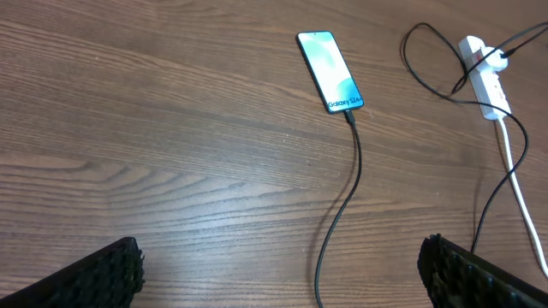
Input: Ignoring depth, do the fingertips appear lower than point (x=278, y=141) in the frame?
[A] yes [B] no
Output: [A] yes
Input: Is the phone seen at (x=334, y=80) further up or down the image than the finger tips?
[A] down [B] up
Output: [B] up
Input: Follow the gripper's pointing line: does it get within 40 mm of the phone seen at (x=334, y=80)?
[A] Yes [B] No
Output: [B] No
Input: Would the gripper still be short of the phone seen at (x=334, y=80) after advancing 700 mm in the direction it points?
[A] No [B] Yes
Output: [A] No
